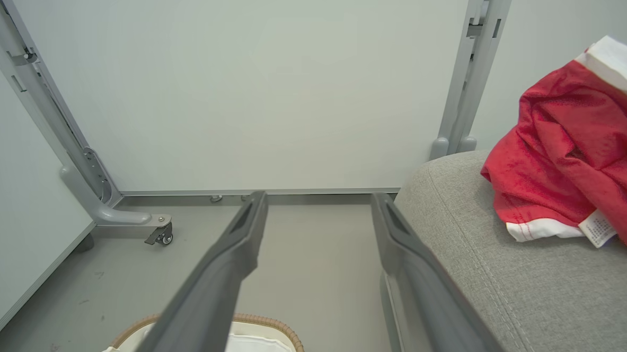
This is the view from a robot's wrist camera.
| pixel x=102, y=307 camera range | 22.6 in |
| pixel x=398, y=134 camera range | 26.2 in |
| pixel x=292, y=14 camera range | 20.6 in |
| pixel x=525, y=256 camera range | 9.4 in |
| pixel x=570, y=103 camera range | 9.1 in |
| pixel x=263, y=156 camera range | 28.3 in |
